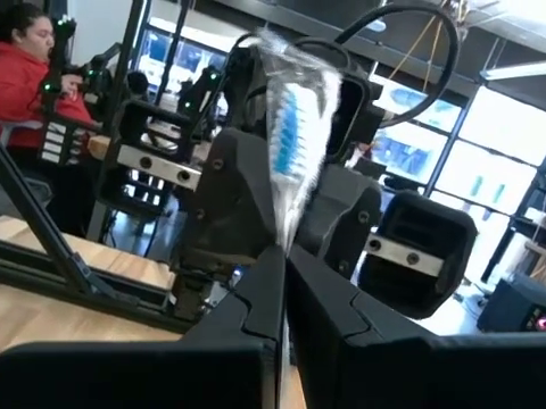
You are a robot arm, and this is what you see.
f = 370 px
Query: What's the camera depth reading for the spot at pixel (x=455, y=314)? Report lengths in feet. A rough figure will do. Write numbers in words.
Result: eleven feet
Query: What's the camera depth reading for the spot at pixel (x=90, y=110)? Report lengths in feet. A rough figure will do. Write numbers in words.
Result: five feet
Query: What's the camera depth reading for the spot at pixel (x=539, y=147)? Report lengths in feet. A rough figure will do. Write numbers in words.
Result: fifteen feet
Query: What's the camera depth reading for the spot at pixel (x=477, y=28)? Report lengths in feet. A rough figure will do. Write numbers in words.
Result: fourteen feet
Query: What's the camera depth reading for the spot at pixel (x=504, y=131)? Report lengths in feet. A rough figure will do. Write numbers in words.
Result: fifteen feet
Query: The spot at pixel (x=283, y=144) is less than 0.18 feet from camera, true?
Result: no
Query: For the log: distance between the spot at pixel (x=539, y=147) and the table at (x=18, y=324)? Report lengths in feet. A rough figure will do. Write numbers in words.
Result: seventeen feet
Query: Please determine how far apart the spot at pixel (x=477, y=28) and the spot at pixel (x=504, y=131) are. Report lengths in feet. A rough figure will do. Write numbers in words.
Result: four feet
